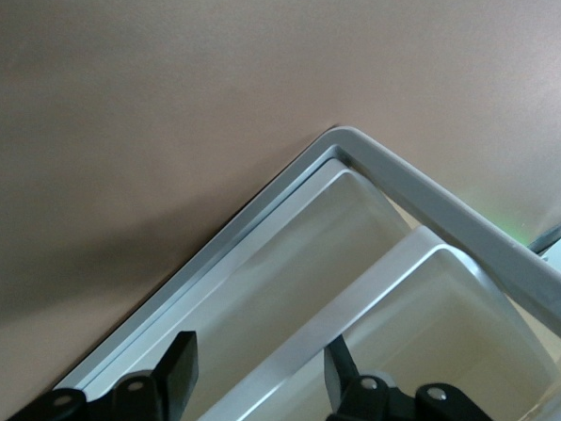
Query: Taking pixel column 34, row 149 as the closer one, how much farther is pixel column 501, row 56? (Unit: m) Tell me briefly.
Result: Roughly 0.098 meters farther from the camera.
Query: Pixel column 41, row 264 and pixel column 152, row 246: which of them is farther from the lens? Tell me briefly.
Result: It's pixel column 152, row 246.
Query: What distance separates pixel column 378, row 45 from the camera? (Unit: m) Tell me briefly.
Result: Looks like 0.177 meters.
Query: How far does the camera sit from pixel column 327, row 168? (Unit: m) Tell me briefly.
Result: About 0.190 meters.
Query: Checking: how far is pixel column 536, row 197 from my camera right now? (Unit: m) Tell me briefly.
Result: Roughly 0.430 meters from the viewpoint.
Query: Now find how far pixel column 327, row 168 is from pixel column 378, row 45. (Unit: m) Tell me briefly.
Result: About 0.065 meters.
